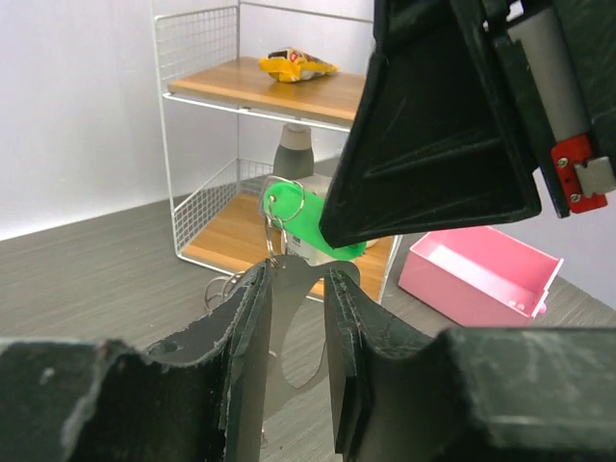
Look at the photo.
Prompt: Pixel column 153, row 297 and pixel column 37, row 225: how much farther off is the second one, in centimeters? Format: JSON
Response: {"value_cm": 9}

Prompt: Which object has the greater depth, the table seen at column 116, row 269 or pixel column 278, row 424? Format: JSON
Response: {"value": "table seen at column 116, row 269"}

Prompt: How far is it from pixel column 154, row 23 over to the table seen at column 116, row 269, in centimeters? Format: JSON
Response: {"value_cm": 32}

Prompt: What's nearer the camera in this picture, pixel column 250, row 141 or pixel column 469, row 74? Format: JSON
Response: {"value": "pixel column 469, row 74"}

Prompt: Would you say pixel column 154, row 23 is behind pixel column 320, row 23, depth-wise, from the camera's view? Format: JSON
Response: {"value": false}

